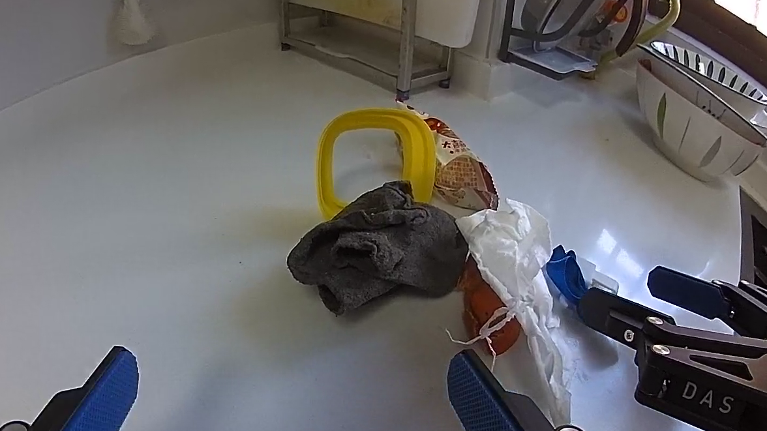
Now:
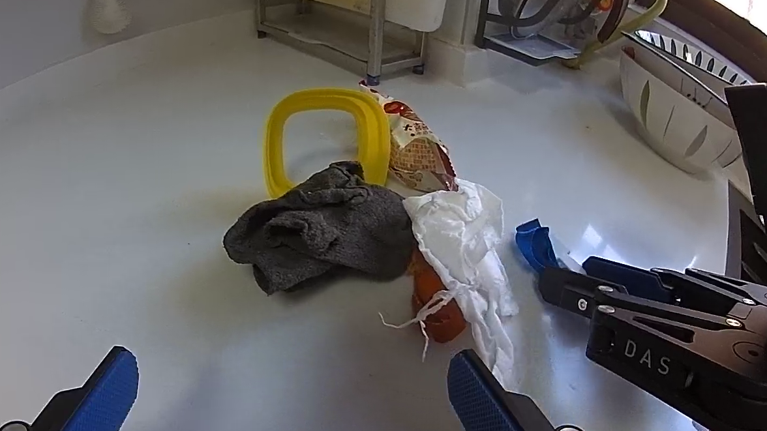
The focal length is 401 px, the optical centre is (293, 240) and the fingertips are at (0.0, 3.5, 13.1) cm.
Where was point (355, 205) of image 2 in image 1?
[415, 226]
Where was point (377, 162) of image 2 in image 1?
[422, 180]
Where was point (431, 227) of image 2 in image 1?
[487, 247]
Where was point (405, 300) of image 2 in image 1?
[458, 316]
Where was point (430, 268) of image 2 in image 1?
[486, 286]
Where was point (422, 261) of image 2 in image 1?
[476, 279]
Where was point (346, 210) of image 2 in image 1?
[407, 231]
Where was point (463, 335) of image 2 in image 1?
[516, 348]
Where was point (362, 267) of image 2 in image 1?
[420, 285]
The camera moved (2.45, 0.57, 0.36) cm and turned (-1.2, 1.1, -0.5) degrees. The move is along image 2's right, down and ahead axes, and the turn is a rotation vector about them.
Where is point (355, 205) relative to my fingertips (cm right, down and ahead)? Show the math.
Match in image 1: (415, 226)
Lens distortion: small
Without the rotation = (415, 226) rotated by (1.2, -1.1, 0.5) degrees = (407, 219)
Parallax in x = 407 - 355 = 52 px
Pixels from centre = 407 - 293 = 114 px
Depth = (focal length * move right - pixels from centre * move ahead) / parallax = (401 * 2.45 - 114 * 0.36) / 52 = (982.45 - 41.04) / 52 = 941.41 / 52 = 18.1 cm
Right of the camera = (x - centre x) * depth / focal length = (355 - 293) * 18.1 / 401 = 2.8 cm
Down from the camera = (y - centre y) * depth / focal length = (205 - 240) * 18.1 / 401 = -1.6 cm
From the fingertips = (right, down, depth) - fingertips = (2.8, -1.6, 18.1) - (0.0, 3.5, 13.1) = (2.8, -5.1, 5.0) cm
Is that point where the fingertips would close? no
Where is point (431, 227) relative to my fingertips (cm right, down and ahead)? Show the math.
Match in image 1: (487, 247)
Lens distortion: too large to triangulate
Estimated depth ~ 15.6 cm
Right of the camera ~ 5.6 cm
Down from the camera ~ -0.5 cm
From the fingertips = (right, down, depth) - fingertips = (5.6, -0.5, 15.6) - (0.0, 3.5, 13.1) = (5.6, -4.0, 2.5) cm
Is that point where the fingertips would close? no
